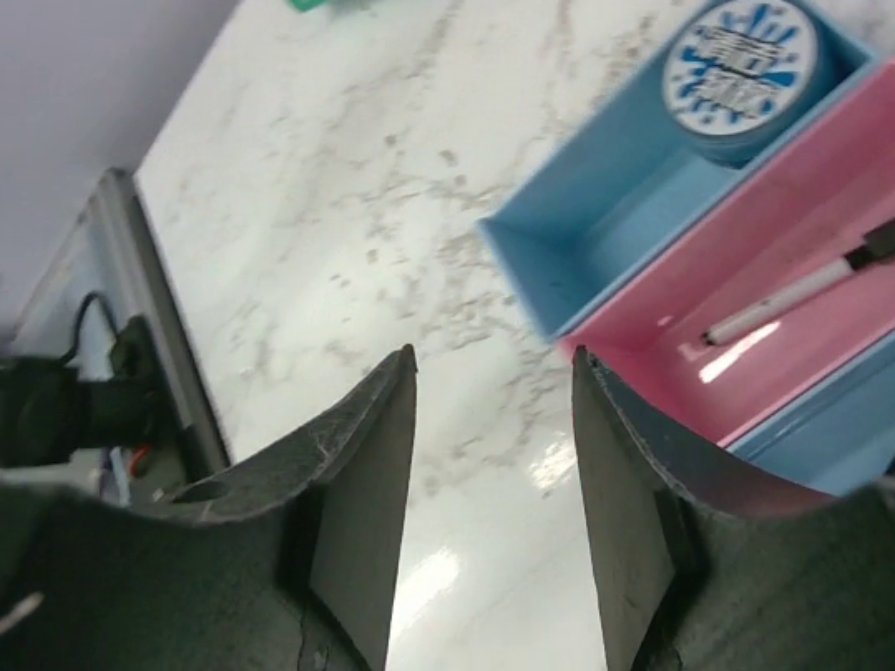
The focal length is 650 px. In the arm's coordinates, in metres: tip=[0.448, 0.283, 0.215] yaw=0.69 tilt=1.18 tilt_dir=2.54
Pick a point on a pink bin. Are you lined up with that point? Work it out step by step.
Pink bin: pixel (894, 150)
Going straight down, the gripper lands at: (724, 398)
Gap right in the image ≈ 0.085 m
Gap up in the image ≈ 0.103 m
Image right, in the arm's axes = (cos(yaw), sin(yaw)) = (cos(0.69), sin(0.69)) = (0.771, 0.637)
Image up, in the arm's axes = (-sin(yaw), cos(yaw)) = (-0.637, 0.771)
Move = gap right × image right + gap up × image up = 0.085 × (0.771, 0.637) + 0.103 × (-0.637, 0.771) = (0.000, 0.134) m
Goal = tip + move = (0.448, 0.283) + (0.000, 0.134) = (0.448, 0.417) m
Length of the move = √(0.000² + 0.134²) = 0.134 m
Lined up (within 0.02 m)? 0.134 ≥ 0.02, so no
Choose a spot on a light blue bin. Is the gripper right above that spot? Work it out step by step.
Light blue bin: pixel (628, 183)
Going straight down, the gripper lands at: (724, 398)
Gap right in the image ≈ -0.037 m
Gap up in the image ≈ 0.112 m
Image right, in the arm's axes = (cos(yaw), sin(yaw)) = (cos(0.69), sin(0.69)) = (0.771, 0.637)
Image up, in the arm's axes = (-sin(yaw), cos(yaw)) = (-0.637, 0.771)
Move = gap right × image right + gap up × image up = -0.037 × (0.771, 0.637) + 0.112 × (-0.637, 0.771) = (-0.100, 0.063) m
Goal = tip + move = (0.448, 0.283) + (-0.100, 0.063) = (0.348, 0.346) m
Length of the move = √((-0.100)² + 0.063²) = 0.118 m
Lined up (within 0.02 m)? 0.118 ≥ 0.02, so no
